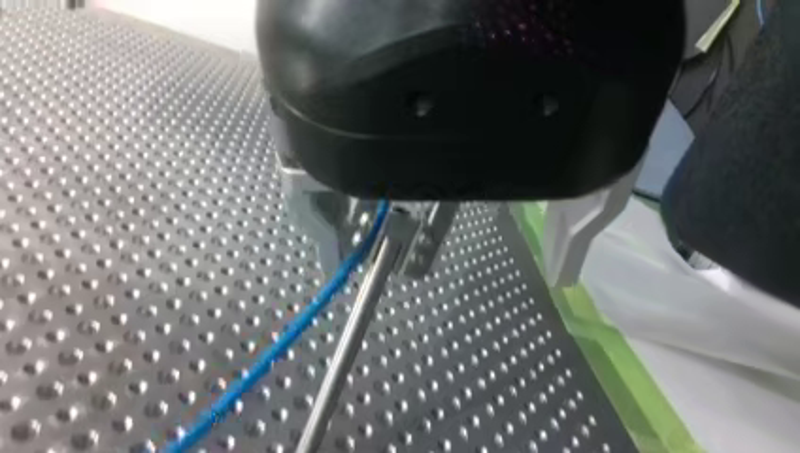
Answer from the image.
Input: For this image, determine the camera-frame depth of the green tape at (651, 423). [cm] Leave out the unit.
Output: 35.6
